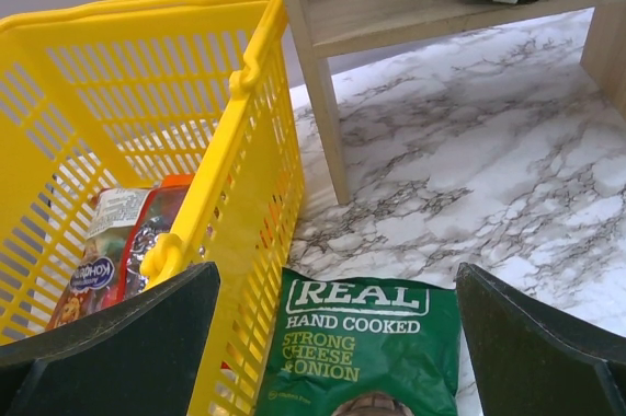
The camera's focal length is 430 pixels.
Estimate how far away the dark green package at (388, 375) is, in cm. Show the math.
Physical span ≈ 16.5 cm
Edge pixels: (265, 373), (457, 377)
Span in pixels = √((457 − 265)² + (377 − 373)²) = 192 px
Distance from the camera = focal length × physical span ÷ span in pixels = 430 × 16.5 ÷ 192 = 37.0 cm
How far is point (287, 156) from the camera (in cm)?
46.4
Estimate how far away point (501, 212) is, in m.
0.49
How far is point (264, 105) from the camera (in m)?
0.37
